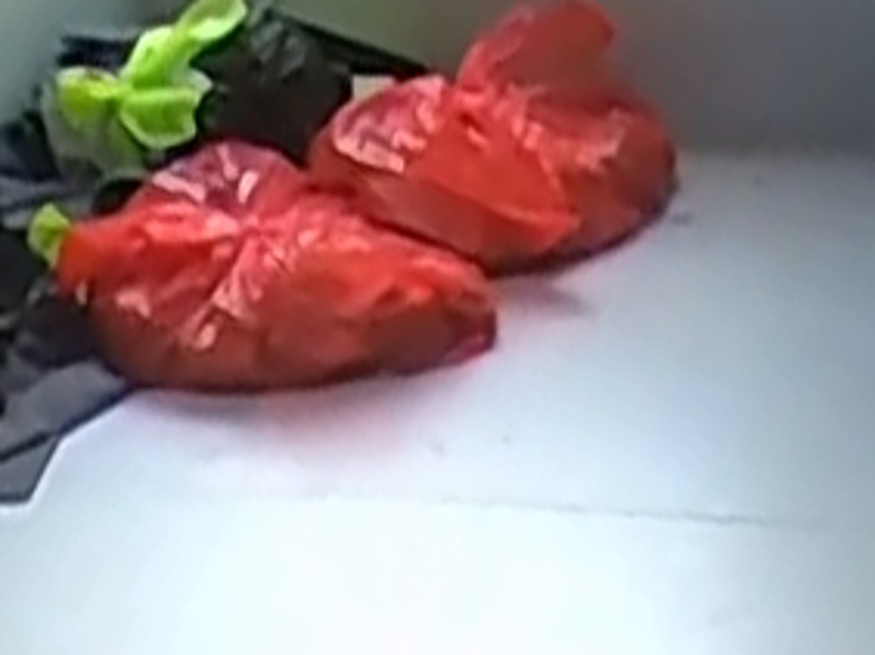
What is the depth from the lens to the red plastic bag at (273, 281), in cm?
124.7
